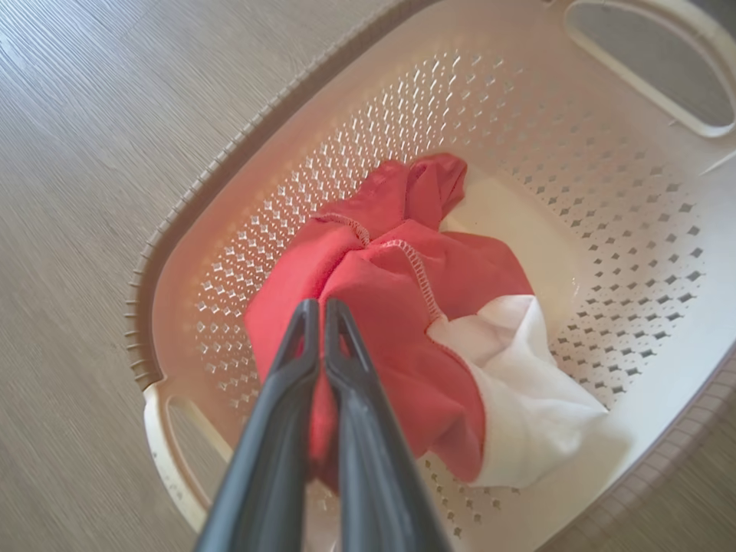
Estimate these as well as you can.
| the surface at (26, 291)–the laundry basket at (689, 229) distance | 52.4 centimeters. |
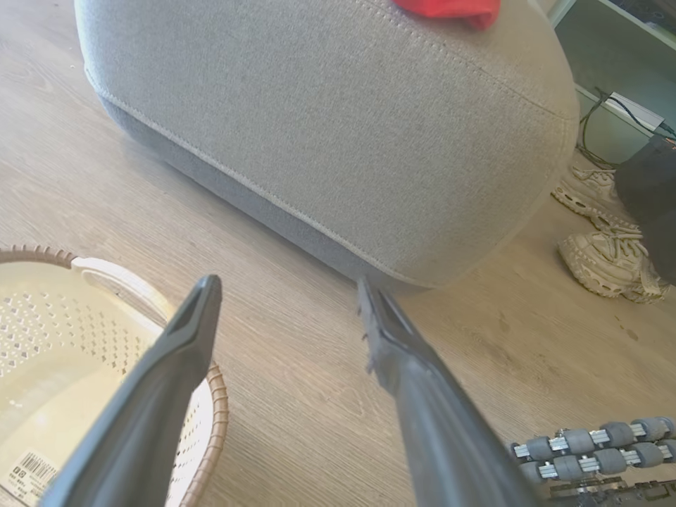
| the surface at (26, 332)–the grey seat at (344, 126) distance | 34.1 centimeters. |
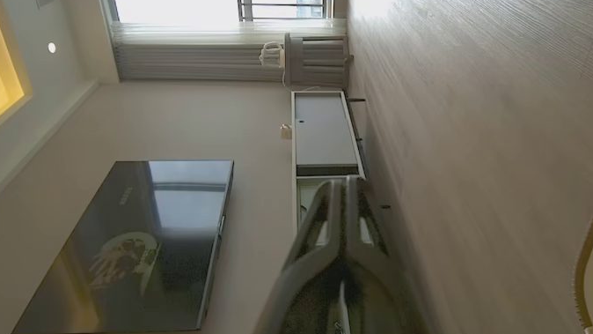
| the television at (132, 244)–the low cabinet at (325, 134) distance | 104.9 centimeters. |
